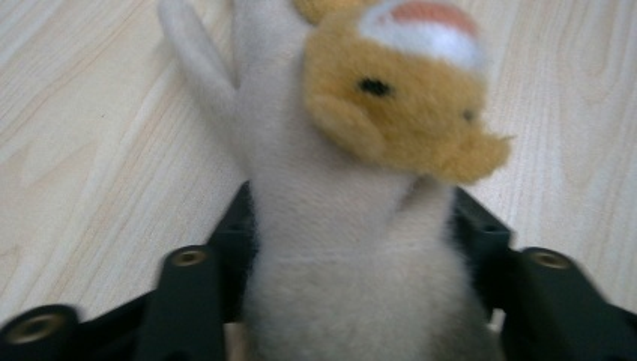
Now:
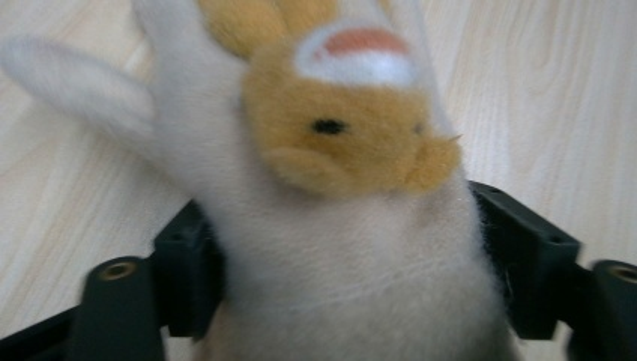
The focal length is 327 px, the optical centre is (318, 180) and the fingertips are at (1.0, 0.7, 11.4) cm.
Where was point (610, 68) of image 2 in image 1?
out of view
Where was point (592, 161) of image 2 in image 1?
out of view
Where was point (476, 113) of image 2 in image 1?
[524, 123]
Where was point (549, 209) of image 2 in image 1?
[609, 231]
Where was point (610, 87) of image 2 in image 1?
out of view
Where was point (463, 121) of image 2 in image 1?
[509, 131]
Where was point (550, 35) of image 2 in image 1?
[607, 40]
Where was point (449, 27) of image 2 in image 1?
[494, 33]
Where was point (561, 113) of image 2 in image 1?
[622, 124]
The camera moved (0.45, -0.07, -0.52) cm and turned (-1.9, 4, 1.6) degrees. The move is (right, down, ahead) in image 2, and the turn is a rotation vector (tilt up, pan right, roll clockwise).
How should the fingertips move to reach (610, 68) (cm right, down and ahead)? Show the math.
In image 1: out of view, so can't triangulate
Depth by eye ≈ 14.4 cm
Right of the camera ≈ 13.0 cm
Down from the camera ≈ -5.0 cm
Offset = (right, down, depth) − fingertips = (13.0, -5.0, 14.4) − (1.0, 0.7, 11.4) = (12.0, -5.7, 3.0) cm
Between the fingers? no
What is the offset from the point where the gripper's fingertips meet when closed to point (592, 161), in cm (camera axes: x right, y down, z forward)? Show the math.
In image 1: out of view, so can't triangulate
Depth by eye ≈ 13.1 cm
Right of the camera = (x − centre x) × depth ÷ focal length = (592 − 318) × 13.1 ÷ 327 = 11.0 cm
Down from the camera = (y − centre y) × depth ÷ focal length = (161 − 180) × 13.1 ÷ 327 = -0.8 cm
Offset = (right, down, depth) − fingertips = (11.0, -0.8, 13.1) − (1.0, 0.7, 11.4) = (10.0, -1.5, 1.7) cm
Between the fingers? no
